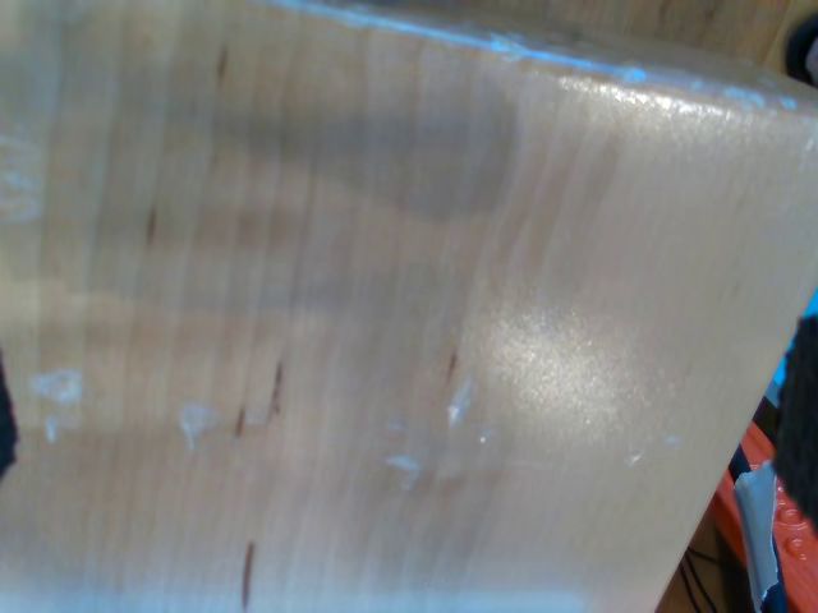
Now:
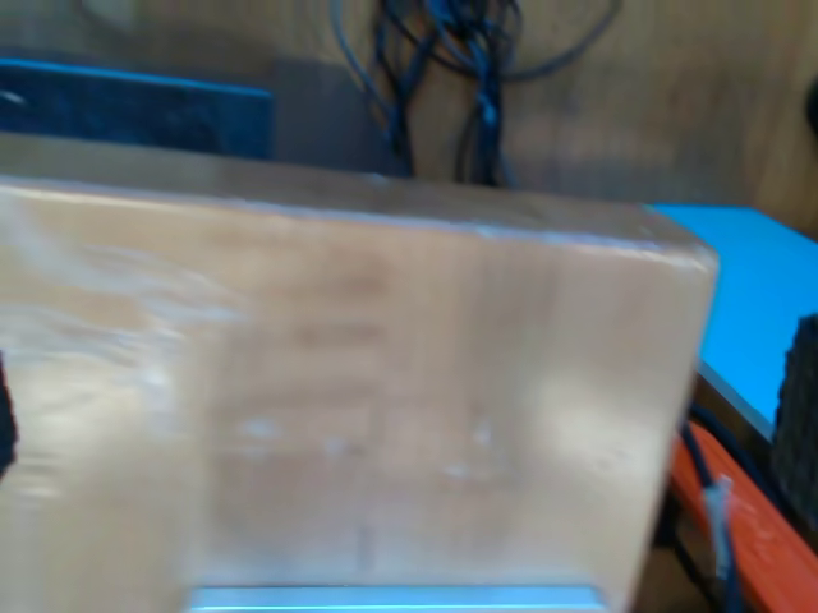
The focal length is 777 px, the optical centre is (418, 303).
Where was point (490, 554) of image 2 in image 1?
[447, 578]
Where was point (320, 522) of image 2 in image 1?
[178, 534]
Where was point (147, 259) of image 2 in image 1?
out of view
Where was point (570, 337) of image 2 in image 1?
[615, 255]
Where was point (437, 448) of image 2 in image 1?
[378, 425]
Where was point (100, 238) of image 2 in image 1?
out of view
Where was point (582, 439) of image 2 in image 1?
[607, 418]
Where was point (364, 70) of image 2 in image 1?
out of view
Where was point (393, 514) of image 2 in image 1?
[300, 521]
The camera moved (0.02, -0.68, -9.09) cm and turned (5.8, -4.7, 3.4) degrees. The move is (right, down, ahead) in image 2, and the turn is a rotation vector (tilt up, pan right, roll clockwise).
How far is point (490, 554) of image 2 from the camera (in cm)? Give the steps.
In image 1: (447, 578)
Lens distortion: small
Without the rotation = (447, 578) rotated by (-5.8, 4.7, -3.4) degrees = (533, 668)
Shift in y = 668 - 554 = 114 px
Pixels from centre = 668 - 303 = 365 px
Depth = (focal length · move down - pixels from centre · move ahead) / shift = (777 · (-0.68) - 365 · (-9.09)) / 114 = (-528.36 - (-3317.85)) / 114 = 2789.49 / 114 = 24.5 cm
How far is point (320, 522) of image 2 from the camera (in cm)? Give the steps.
In image 1: (178, 534)
Lens distortion: small
Without the rotation = (178, 534) rotated by (-5.8, 4.7, -3.4) degrees = (255, 629)
Shift in y = 629 - 522 = 107 px
Pixels from centre = 629 - 303 = 326 px
Depth = (focal length · move down - pixels from centre · move ahead) / shift = (777 · (-0.68) - 326 · (-9.09)) / 107 = (-528.36 - (-2963.34)) / 107 = 2434.98 / 107 = 22.8 cm
